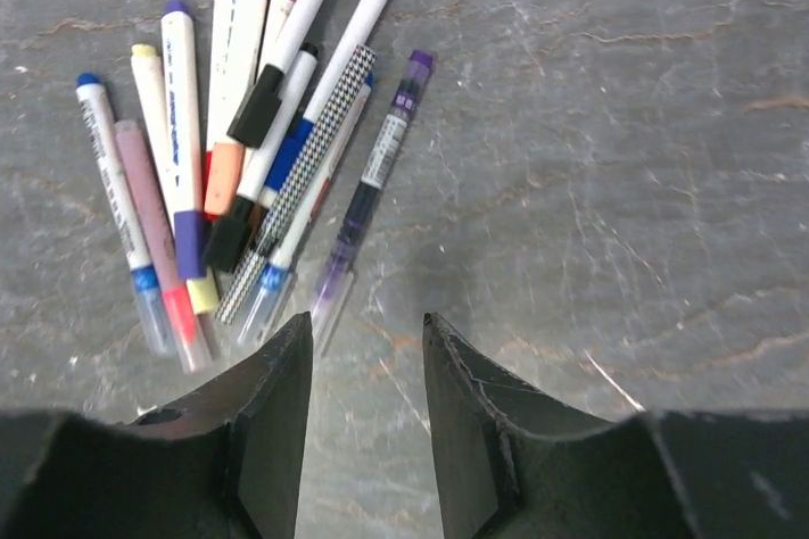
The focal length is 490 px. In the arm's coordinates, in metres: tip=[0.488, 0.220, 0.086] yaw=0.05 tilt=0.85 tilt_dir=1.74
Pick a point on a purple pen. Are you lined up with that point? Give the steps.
Purple pen: pixel (372, 175)
Where the gripper would land if it went straight down: (391, 298)
Error right in the picture ≈ -0.006 m
Error up in the picture ≈ 0.052 m
Picture right, in the arm's axes = (cos(yaw), sin(yaw)) = (cos(0.05), sin(0.05)) = (0.999, 0.050)
Picture up, in the arm's axes = (-sin(yaw), cos(yaw)) = (-0.050, 0.999)
Move = error right * picture right + error up * picture up = -0.006 * (0.999, 0.050) + 0.052 * (-0.050, 0.999) = (-0.009, 0.052) m
New position = tip + move = (0.488, 0.220) + (-0.009, 0.052) = (0.479, 0.272) m
Length of the move = sqrt((-0.009)^2 + 0.052^2) = 0.053 m
Lined up (within 0.02 m)? 0.053 >= 0.02, so no
